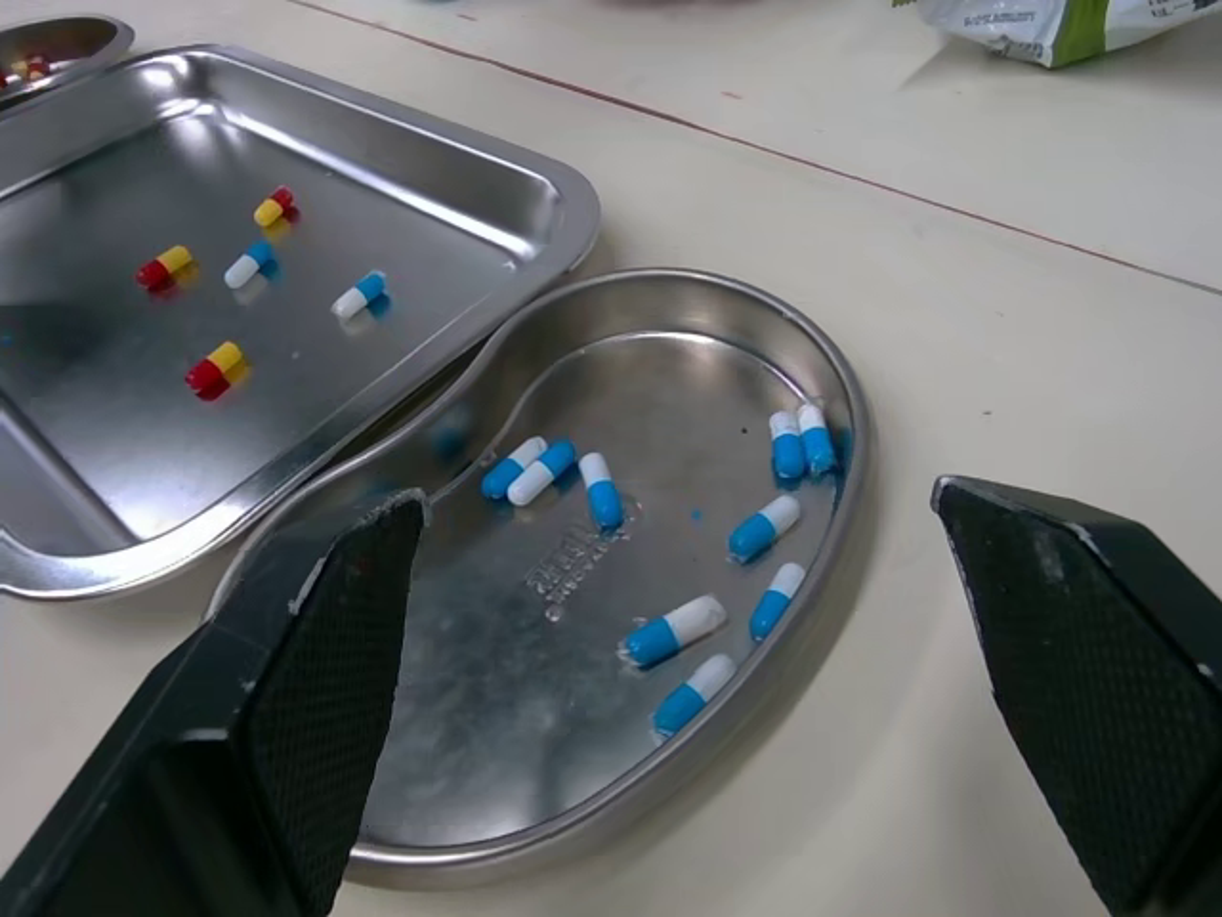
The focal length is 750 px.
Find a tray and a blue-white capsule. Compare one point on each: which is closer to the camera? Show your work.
Tray: pixel (520, 755), depth ≈ 15.6 cm
Blue-white capsule: pixel (493, 486), depth ≈ 20.0 cm
Depths: 15.6 < 20.0
Closer: tray
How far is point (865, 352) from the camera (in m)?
0.22
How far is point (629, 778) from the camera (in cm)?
13.3
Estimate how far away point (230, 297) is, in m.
0.28
